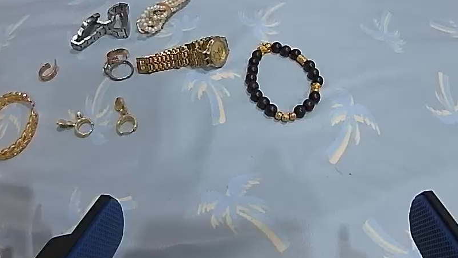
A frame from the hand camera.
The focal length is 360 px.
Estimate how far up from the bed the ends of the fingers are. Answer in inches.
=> approx. 2.7 inches
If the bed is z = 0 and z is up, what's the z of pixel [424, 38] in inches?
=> approx. 0.0 inches
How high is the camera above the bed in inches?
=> approx. 7.6 inches
